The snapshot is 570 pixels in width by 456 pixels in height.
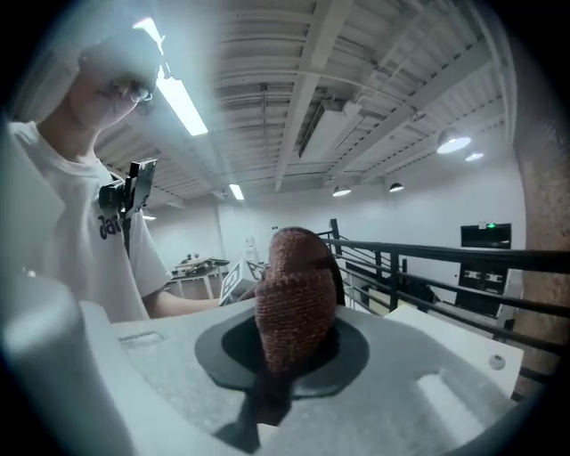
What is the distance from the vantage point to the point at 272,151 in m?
2.772

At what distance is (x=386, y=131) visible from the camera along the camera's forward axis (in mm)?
1857

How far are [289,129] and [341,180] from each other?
3956mm

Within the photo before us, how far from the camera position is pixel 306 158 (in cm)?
271.5

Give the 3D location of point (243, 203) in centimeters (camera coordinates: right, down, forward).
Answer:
(-151.9, -94.9, 459.1)

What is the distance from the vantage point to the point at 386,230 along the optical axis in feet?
17.481

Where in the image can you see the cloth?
(294,286)

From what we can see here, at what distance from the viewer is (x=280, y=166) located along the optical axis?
124.35 inches

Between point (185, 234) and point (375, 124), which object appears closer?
point (375, 124)

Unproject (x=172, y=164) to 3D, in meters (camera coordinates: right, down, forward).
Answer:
(-2.401, -1.391, 2.165)

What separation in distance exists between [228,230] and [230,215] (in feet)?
1.723

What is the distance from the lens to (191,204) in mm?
4318

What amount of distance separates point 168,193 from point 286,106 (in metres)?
4.187

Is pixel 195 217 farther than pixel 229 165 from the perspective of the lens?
Yes

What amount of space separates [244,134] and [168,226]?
4.507 meters

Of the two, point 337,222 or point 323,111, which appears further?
point 337,222

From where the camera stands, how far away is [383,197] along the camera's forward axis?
530.0 cm

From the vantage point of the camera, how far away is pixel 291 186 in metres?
4.844
